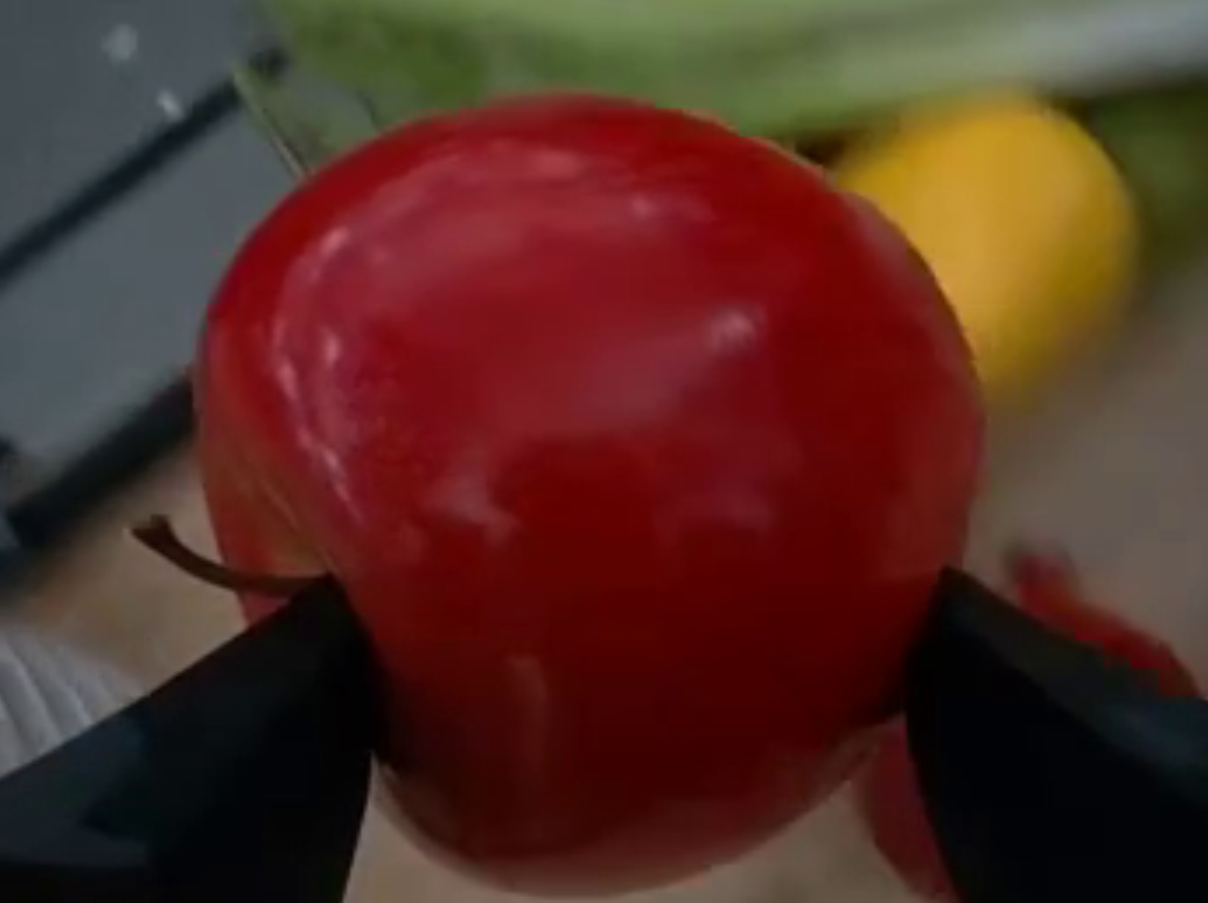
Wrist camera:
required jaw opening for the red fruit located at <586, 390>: 6 cm
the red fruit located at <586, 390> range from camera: 9 cm
